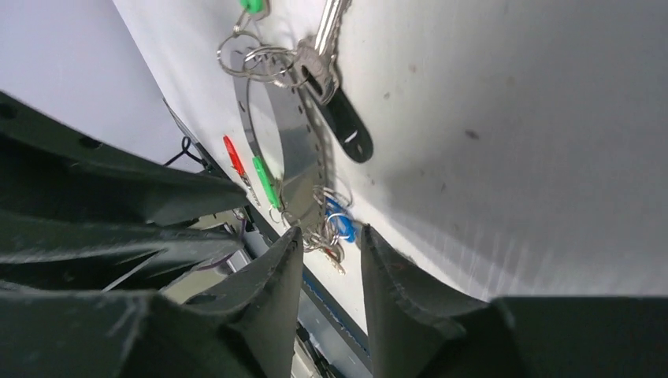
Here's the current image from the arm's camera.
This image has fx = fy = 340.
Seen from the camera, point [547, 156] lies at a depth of 7.5 cm.
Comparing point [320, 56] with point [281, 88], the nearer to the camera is point [320, 56].
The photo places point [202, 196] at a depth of 18.5 cm.
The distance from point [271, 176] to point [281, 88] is 12.4 cm.
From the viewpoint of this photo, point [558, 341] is 3.0 cm away.
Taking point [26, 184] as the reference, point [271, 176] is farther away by 12.6 cm.
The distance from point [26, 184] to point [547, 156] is 20.7 cm.
